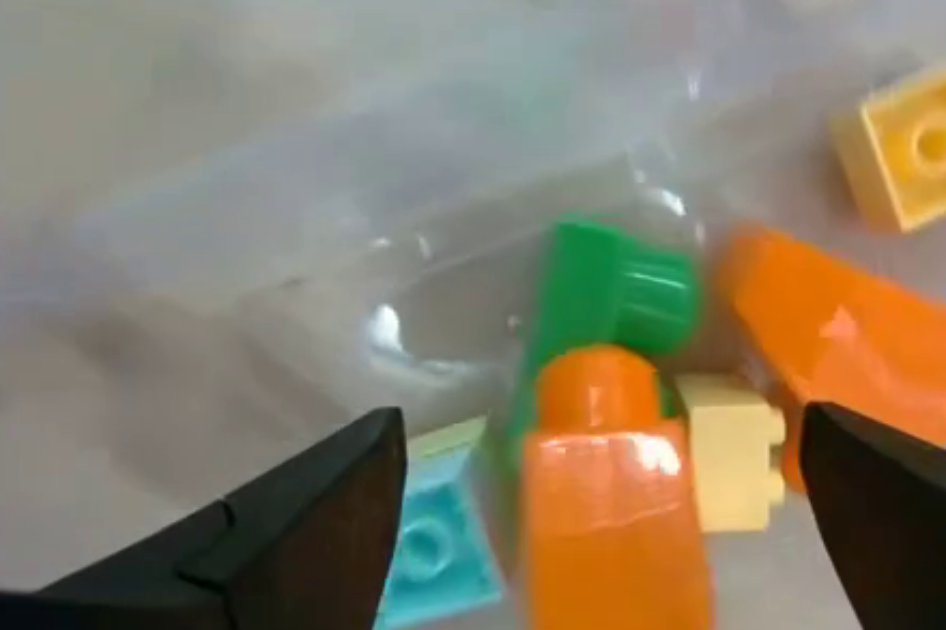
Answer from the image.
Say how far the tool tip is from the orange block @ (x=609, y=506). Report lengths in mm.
39 millimetres
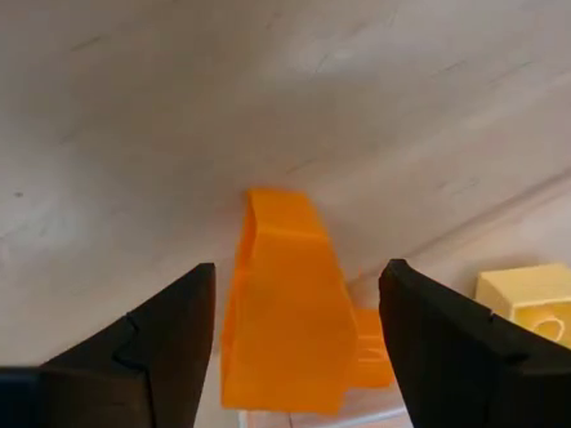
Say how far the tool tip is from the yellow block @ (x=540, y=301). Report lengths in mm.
86 millimetres
